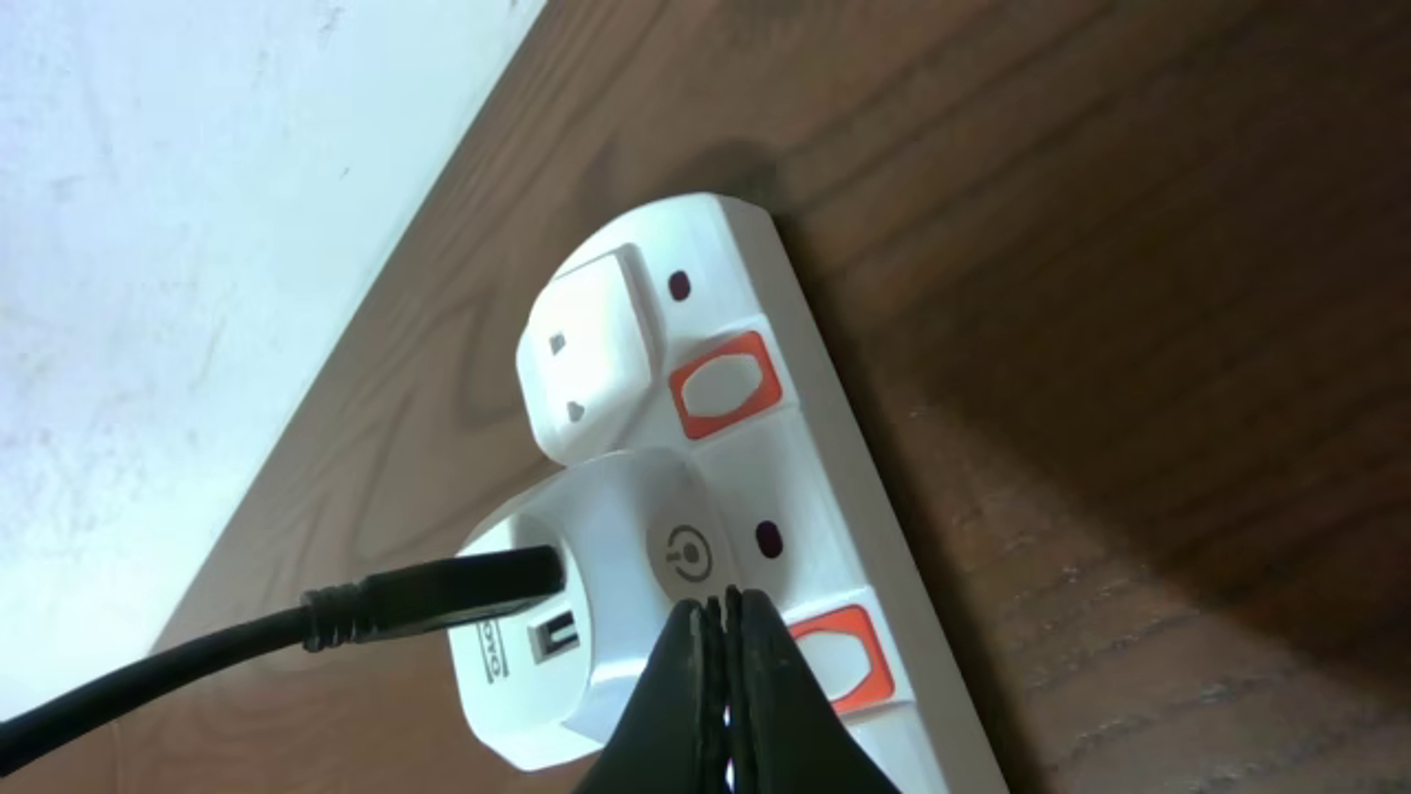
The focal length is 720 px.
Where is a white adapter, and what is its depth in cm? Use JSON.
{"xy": [717, 492], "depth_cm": 13.8}
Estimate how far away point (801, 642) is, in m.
0.126
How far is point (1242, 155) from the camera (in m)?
0.102
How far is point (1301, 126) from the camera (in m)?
0.097
